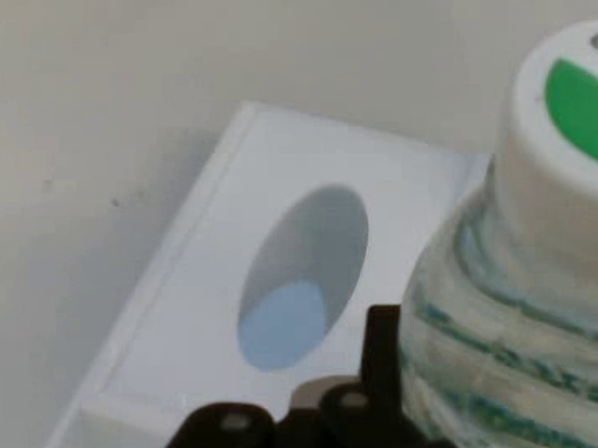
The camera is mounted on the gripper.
Could you work out the distance between the surface at [177, 333] and the surface at [229, 62]? [mm]
Answer:
239 mm.
Please tell me the depth of the surface at [438, 90] as seen from the camera. [mm]
Answer:
539 mm.
how far away is the surface at [442, 137] from the camera in this shot
[mm]
Answer:
518 mm.
Tell me how far it is between the surface at [442, 134] and the surface at [438, 90]. [mm]
Answer:
32 mm.
